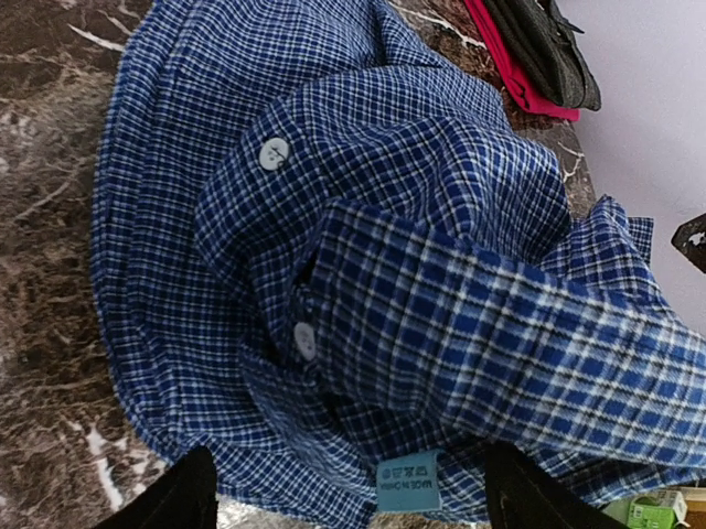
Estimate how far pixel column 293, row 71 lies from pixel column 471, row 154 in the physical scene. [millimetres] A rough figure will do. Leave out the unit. 130
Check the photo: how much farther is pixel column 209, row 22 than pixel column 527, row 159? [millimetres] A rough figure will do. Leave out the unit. 44
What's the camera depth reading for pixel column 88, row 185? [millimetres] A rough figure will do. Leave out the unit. 139
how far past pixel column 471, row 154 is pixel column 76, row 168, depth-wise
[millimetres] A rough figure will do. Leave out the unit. 26
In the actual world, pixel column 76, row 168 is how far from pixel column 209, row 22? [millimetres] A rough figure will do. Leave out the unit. 103
